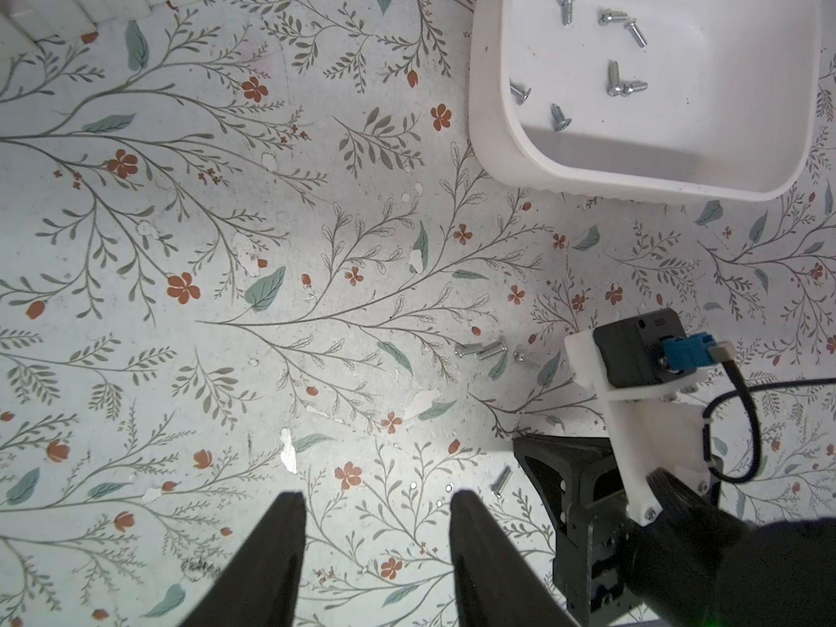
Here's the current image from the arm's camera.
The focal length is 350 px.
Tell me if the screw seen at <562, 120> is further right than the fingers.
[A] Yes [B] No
[A] Yes
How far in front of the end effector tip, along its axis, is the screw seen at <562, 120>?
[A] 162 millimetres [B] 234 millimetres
[B] 234 millimetres
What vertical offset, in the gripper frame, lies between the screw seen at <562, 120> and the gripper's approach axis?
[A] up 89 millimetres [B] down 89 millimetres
[A] up 89 millimetres
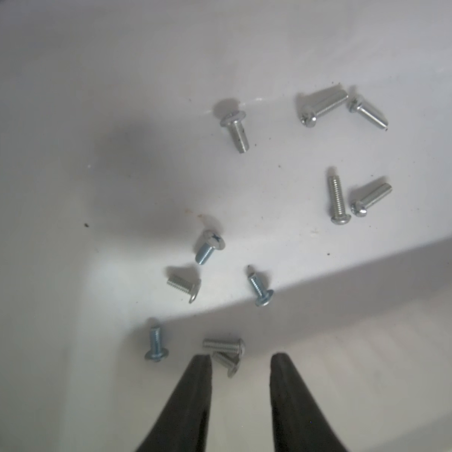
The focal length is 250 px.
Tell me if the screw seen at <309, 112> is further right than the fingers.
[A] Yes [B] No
[A] Yes
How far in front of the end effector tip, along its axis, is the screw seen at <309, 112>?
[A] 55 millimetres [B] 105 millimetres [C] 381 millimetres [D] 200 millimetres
[A] 55 millimetres
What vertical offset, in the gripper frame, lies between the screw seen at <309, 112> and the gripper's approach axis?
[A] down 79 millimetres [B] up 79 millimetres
[B] up 79 millimetres
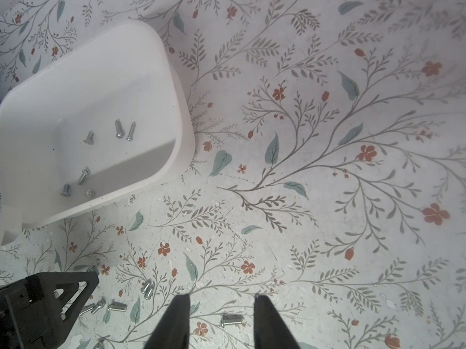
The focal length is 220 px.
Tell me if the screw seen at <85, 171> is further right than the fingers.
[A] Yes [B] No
[B] No
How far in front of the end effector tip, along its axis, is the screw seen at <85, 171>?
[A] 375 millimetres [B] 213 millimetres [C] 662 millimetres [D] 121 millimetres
[B] 213 millimetres
